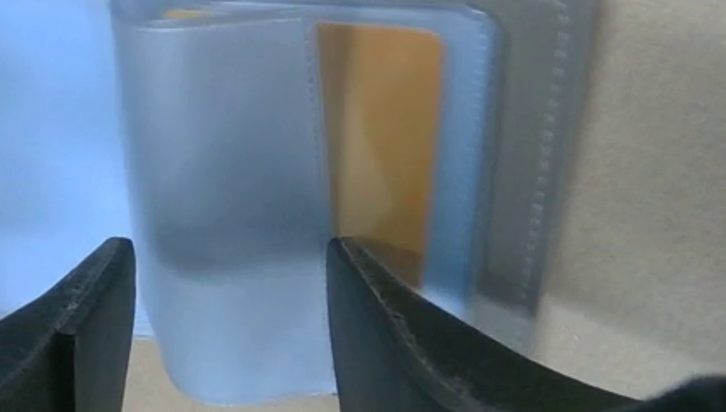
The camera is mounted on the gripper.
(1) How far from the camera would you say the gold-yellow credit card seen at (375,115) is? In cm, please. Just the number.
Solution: 14.2
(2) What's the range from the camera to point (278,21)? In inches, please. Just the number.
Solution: 5.2
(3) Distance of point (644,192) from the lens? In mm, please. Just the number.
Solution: 138
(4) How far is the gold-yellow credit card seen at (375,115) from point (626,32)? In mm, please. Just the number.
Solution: 45
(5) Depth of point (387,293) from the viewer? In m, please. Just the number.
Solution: 0.111
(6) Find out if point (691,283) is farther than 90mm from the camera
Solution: yep
